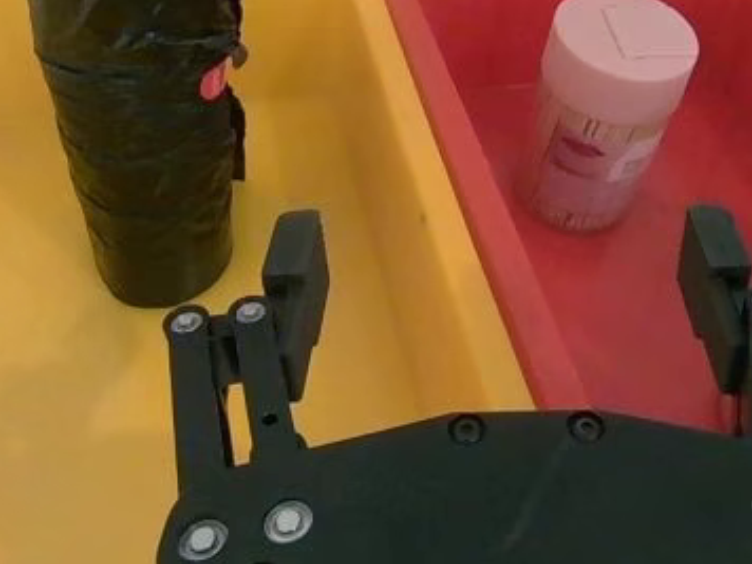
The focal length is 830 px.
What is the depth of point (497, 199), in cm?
25.3
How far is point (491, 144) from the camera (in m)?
0.364
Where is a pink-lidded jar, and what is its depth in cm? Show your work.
Position in the image: (619, 55)
Edges: (540, 87), (662, 134)
Apparent size = sqrt((662 - 540)^2 + (134 - 87)^2) = 131 px
Physical size ≈ 4.6 cm
Distance = focal length * physical size / apparent size = 830 * 4.6 / 131 = 29.1 cm
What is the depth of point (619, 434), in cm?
12.2
